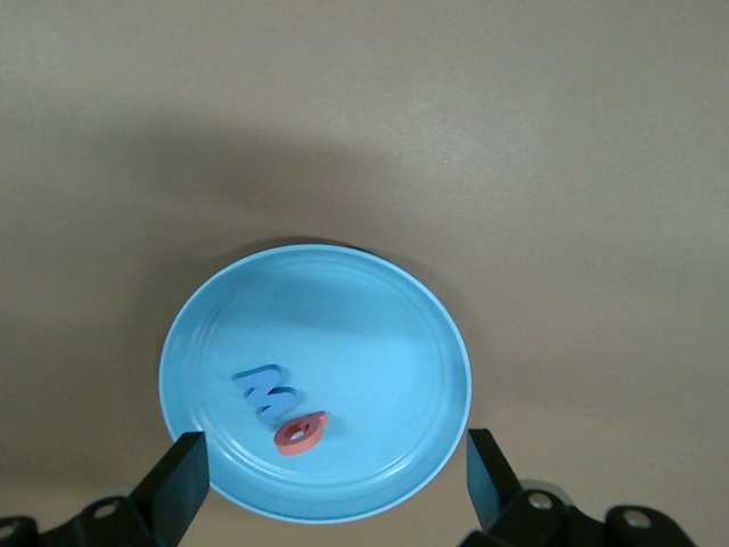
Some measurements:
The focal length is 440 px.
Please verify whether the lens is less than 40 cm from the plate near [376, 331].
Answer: yes
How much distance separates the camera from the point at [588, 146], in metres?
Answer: 0.263 m
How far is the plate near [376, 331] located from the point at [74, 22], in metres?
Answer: 0.247 m
